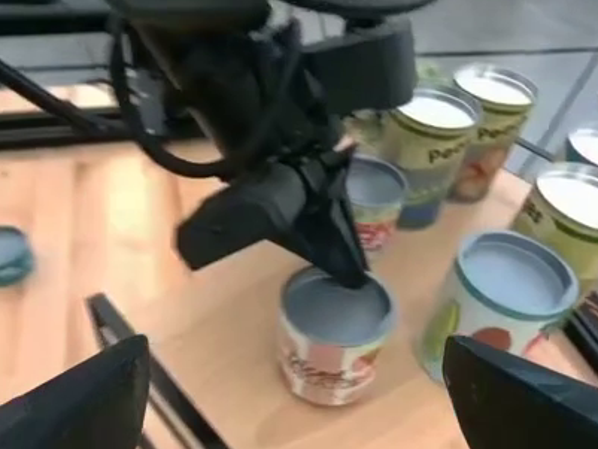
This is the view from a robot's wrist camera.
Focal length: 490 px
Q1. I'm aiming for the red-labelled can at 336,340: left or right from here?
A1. Easy: right.

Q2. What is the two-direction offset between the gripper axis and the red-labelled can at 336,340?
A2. Move 3.1 centimeters to the right and 7.3 centimeters down.

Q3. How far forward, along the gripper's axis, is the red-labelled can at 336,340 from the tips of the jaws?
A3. About 13.7 centimeters, forward only.

